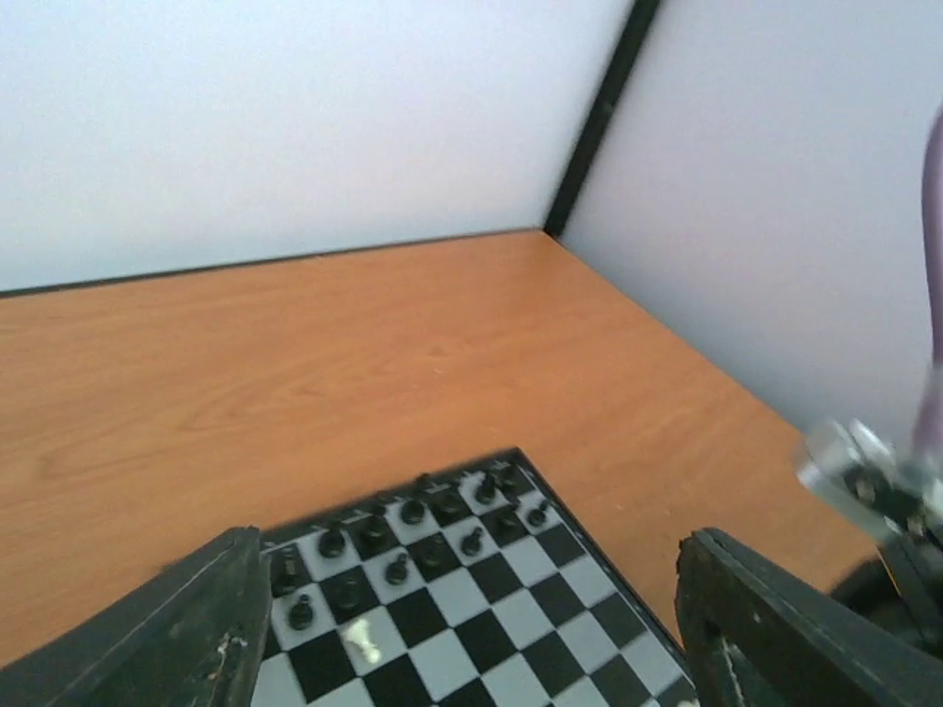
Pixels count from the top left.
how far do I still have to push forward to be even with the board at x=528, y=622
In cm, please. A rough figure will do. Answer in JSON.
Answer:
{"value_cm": 20}
